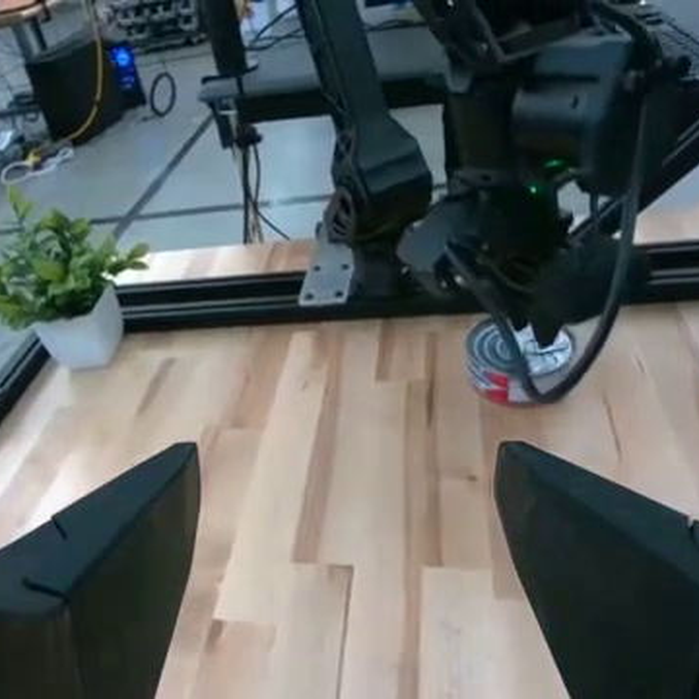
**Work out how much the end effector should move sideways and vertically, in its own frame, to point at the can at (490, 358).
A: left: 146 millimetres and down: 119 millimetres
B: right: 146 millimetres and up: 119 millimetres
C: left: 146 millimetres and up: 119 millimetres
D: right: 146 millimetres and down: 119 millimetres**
D

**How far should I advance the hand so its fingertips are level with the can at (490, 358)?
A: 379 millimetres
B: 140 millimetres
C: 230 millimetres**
A

